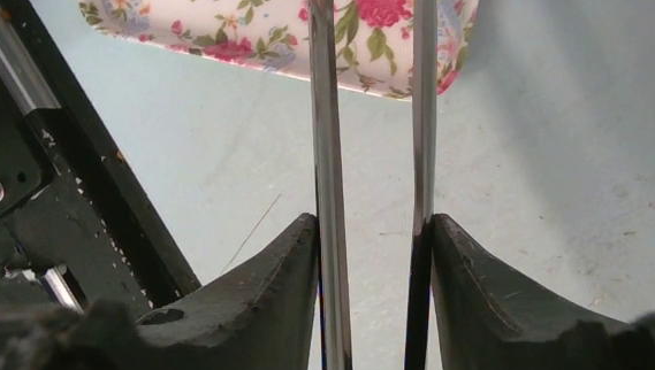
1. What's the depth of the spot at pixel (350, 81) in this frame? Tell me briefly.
Roughly 24.5 centimeters from the viewpoint.
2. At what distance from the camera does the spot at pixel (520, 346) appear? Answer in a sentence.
It's roughly 5.7 centimeters from the lens.
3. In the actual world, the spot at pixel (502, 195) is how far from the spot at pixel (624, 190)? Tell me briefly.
Close to 5.8 centimeters.
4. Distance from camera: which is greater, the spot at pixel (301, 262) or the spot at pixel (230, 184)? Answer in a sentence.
My answer is the spot at pixel (230, 184).
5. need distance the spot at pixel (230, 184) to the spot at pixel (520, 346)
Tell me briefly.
About 24.5 centimeters.
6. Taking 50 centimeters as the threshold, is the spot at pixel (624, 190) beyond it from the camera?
no
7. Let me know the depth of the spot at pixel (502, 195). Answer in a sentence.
That's 24.5 centimeters.
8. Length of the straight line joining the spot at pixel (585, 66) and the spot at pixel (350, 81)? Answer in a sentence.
My estimate is 11.4 centimeters.
